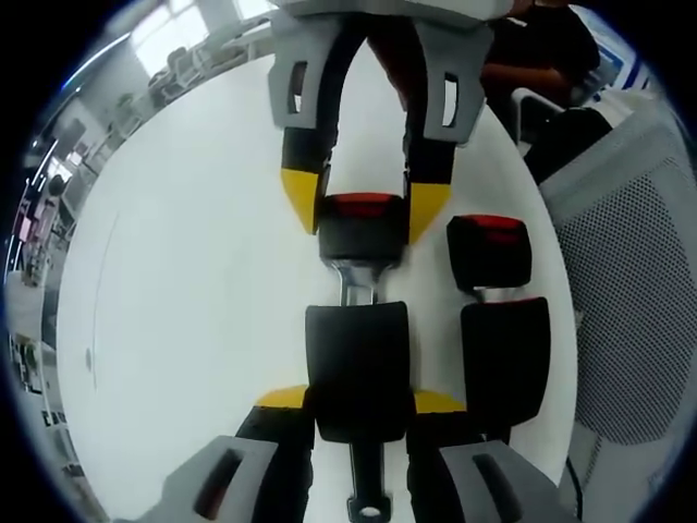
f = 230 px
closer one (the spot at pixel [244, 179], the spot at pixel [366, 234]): the spot at pixel [366, 234]
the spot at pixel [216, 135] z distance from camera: 21.0 centimeters
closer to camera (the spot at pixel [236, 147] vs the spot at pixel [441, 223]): the spot at pixel [441, 223]
